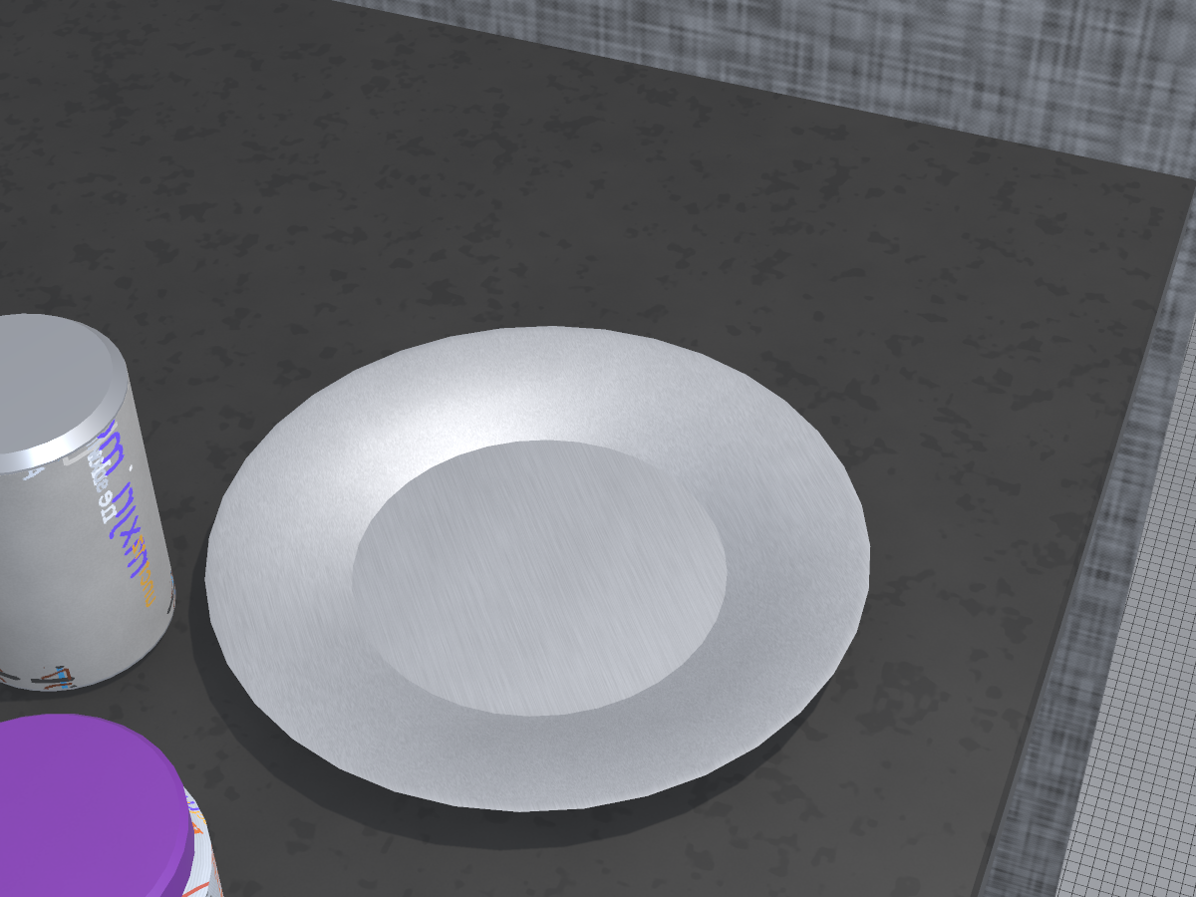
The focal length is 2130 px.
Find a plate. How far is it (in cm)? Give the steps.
Location: (537, 568)
Opposite edges: (206, 585), (870, 552)
Size in pixels = sqrt((870 - 206)**2 + (585 - 552)**2) = 665 px
True size ~ 22.8 cm
Depth = focal length * true size / size in pixels = 2130 * 22.8 / 665 = 73.0 cm
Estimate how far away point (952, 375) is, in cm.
82.5
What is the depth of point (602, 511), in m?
0.769
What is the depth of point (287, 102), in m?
0.964
